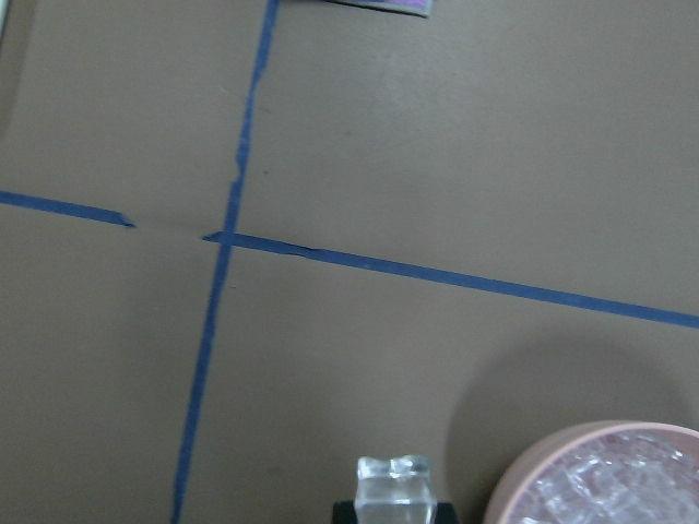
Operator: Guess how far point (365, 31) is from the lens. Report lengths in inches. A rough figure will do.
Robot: That's 16 in.
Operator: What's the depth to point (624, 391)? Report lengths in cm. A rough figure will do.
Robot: Approximately 40 cm.
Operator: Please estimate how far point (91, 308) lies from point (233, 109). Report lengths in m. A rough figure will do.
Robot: About 0.19 m apart.
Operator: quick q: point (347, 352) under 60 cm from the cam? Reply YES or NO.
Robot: YES
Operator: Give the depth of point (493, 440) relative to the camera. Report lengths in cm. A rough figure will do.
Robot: It's 40 cm away.
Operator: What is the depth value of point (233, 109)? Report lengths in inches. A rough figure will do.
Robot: The camera is 16 in from point (233, 109).
